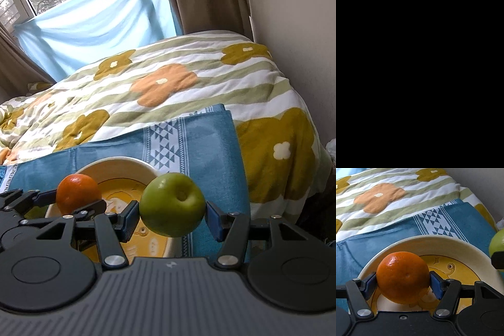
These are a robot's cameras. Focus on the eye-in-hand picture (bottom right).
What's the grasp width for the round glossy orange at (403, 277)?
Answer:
2 inches
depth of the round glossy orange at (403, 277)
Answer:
5 inches
